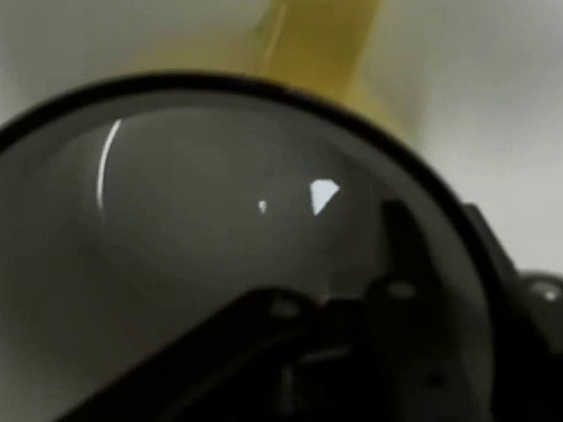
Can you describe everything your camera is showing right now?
I'm looking closely down into a round, hollow vessel like a cup, with a greyish inside and a dark rim. A yellow strip, probably its handle, sticks out past the rim against a pale background. My black gripper parts cover much of the bottom of the view.
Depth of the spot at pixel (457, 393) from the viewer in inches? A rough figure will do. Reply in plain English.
I'd say 4 inches.
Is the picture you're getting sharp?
No, it's rather blurry, especially the yellow part and the pale background.
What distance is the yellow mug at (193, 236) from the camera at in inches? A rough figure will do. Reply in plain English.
8 inches from the camera.
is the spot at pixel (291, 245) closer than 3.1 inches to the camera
No
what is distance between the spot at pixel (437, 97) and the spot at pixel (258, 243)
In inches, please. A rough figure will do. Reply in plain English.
Just about 2 inches.
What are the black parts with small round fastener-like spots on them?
They look like parts of my own gripper.
